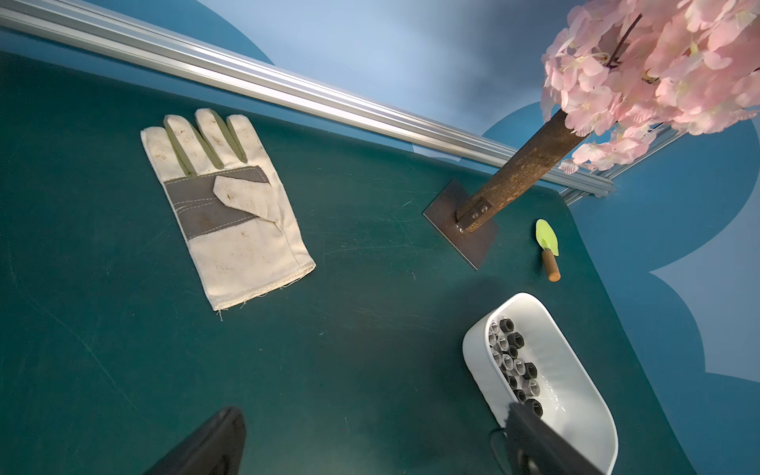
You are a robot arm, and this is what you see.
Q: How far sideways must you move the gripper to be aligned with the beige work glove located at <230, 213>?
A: Looks like 17.9 centimetres to the left.
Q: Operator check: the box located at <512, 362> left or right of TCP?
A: Should be right.
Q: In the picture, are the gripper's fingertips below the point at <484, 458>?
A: No.
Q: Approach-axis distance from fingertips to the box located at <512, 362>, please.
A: 23.8 centimetres more.
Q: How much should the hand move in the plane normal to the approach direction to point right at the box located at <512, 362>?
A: Shift 21.4 centimetres to the right and 24.3 centimetres down.
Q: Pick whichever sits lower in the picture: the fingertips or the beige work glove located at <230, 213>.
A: In the picture, the fingertips appear lower than the beige work glove located at <230, 213>.
